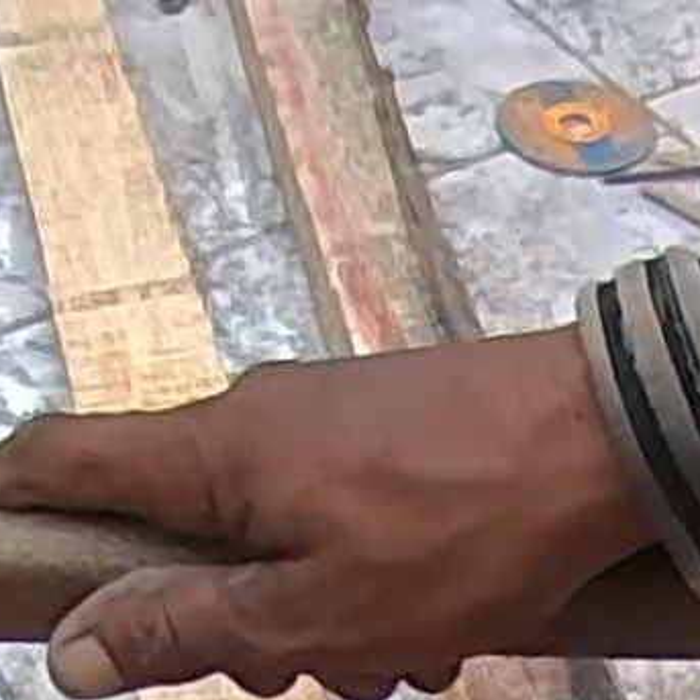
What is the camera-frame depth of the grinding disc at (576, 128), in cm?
70.7
